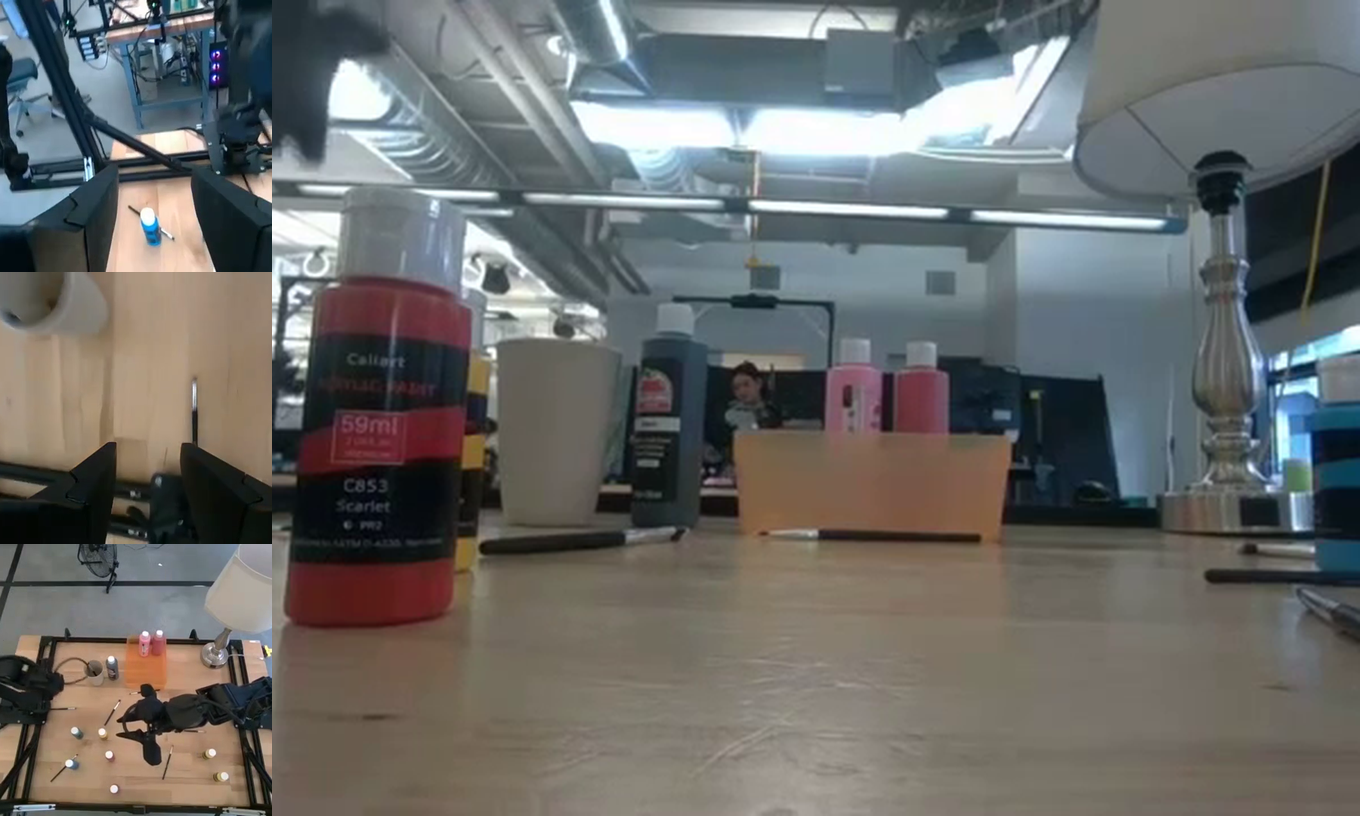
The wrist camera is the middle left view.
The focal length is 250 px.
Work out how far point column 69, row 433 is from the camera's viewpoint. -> ~347 millimetres
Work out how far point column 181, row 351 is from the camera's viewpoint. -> ~296 millimetres
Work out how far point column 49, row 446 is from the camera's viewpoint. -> ~357 millimetres
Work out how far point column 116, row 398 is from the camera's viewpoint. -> ~323 millimetres
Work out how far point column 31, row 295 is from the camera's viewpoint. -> ~247 millimetres
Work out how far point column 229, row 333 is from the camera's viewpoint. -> ~280 millimetres
